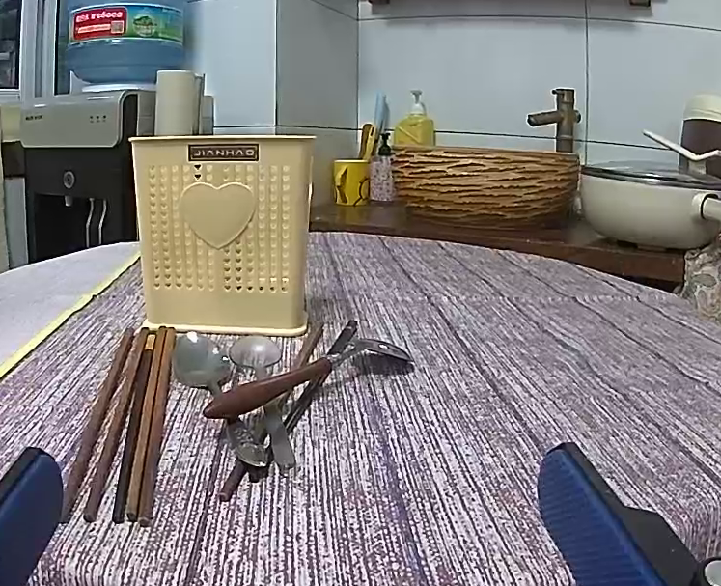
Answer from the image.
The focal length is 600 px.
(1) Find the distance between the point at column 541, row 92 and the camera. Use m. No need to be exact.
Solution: 1.31 m
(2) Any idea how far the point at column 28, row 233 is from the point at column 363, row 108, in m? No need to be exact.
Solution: 0.88 m
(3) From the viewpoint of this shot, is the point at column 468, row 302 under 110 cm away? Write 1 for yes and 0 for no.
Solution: 1
